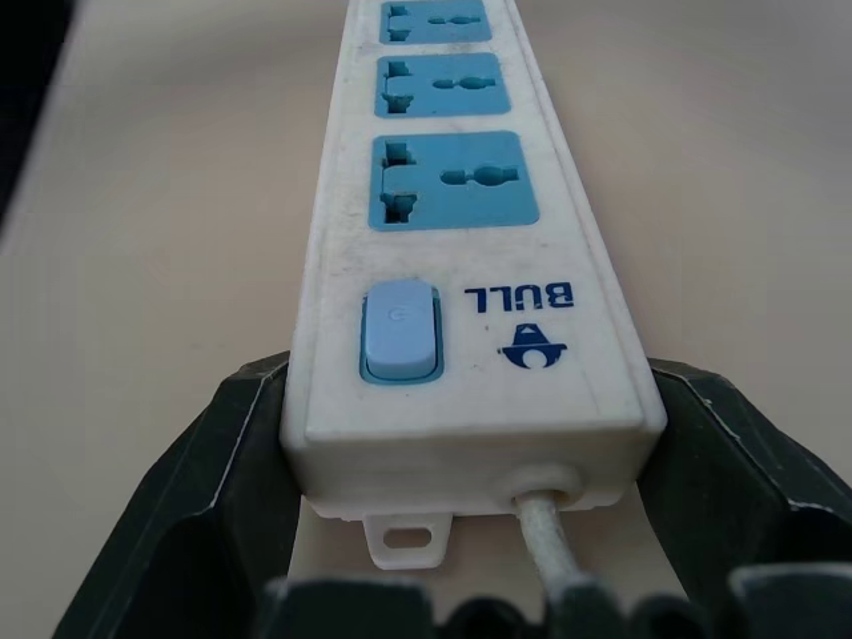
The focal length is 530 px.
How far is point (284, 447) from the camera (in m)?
0.073
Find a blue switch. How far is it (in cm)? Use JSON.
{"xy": [401, 336], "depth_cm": 7.7}
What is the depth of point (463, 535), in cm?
10.1
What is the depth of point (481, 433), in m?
0.071
